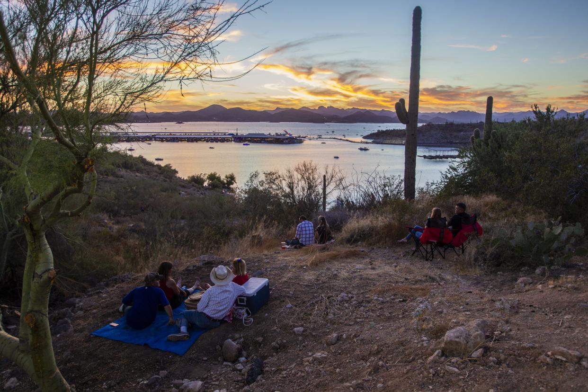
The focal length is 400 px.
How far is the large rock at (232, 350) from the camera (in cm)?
438.3
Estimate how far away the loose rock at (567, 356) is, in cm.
315.8
